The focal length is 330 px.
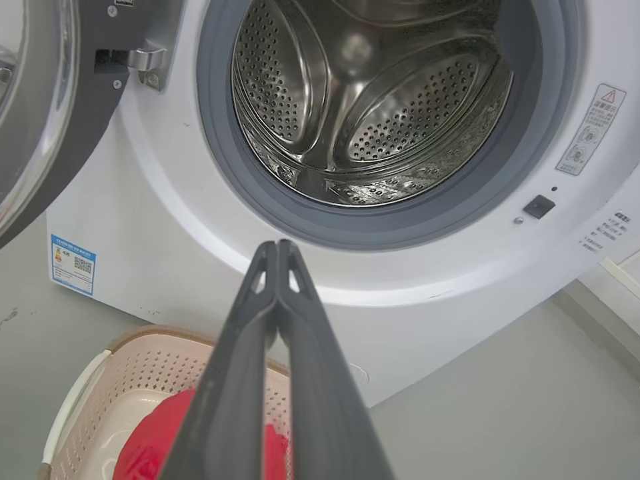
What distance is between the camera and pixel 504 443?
778 mm

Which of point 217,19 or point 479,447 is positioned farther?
point 479,447

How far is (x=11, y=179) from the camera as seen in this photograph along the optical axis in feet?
0.516

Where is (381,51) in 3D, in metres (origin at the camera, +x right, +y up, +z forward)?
(0.115, 0.355, 0.621)

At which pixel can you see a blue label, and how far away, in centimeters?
(73, 265), 45.5 centimeters

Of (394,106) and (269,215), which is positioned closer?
(269,215)

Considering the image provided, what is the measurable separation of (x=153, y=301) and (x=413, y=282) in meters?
0.383

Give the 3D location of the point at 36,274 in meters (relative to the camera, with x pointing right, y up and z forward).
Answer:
(-0.485, -0.060, 0.506)

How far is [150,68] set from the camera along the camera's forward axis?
28.1cm

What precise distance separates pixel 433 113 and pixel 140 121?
0.583 metres

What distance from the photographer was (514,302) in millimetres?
427

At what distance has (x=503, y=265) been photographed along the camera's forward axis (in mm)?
404

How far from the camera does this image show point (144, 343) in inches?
15.96

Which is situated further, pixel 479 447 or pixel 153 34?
pixel 479 447

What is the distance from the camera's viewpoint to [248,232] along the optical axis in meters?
0.416

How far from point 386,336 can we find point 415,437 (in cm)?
32.3

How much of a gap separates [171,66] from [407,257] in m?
0.336

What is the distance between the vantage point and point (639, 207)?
13.26 inches
